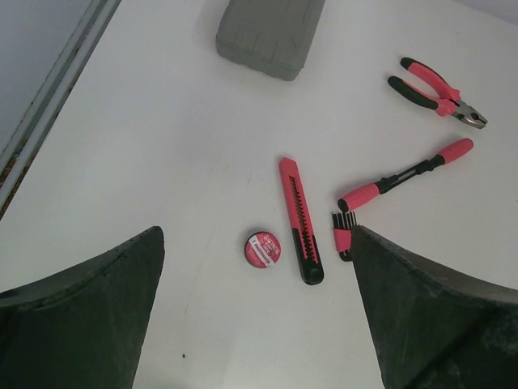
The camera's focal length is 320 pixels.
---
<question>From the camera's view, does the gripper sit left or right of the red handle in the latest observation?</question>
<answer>left</answer>
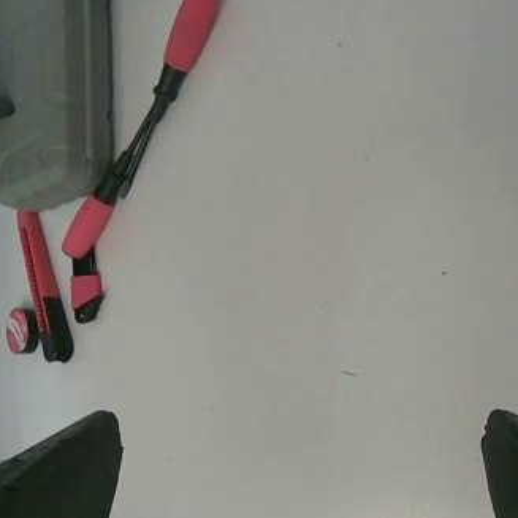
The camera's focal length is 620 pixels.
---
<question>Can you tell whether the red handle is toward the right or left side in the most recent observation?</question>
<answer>left</answer>
